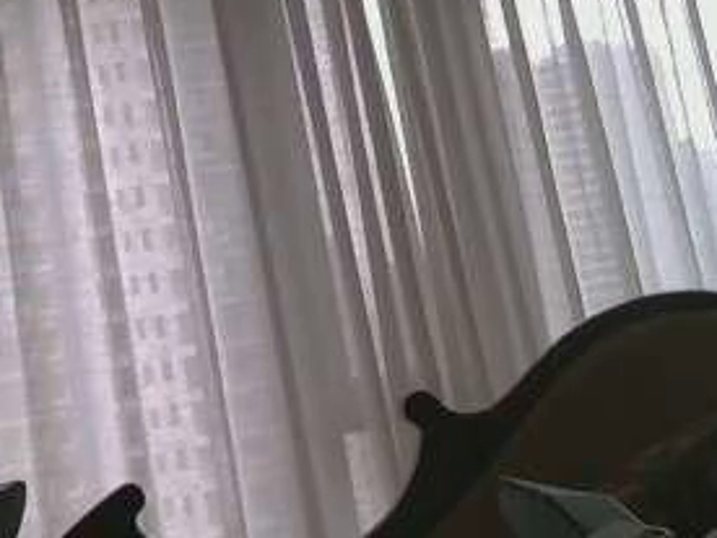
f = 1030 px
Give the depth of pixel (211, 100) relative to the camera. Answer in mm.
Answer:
Roughly 2468 mm from the viewpoint.
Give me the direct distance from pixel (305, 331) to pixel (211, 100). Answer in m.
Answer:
They're about 0.607 m apart.
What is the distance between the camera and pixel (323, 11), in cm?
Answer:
Estimated at 258.3 cm.
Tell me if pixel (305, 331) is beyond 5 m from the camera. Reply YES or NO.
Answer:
NO
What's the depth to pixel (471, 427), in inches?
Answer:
74.4 in or so.
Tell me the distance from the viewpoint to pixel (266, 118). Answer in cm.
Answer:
Depth: 249.5 cm.
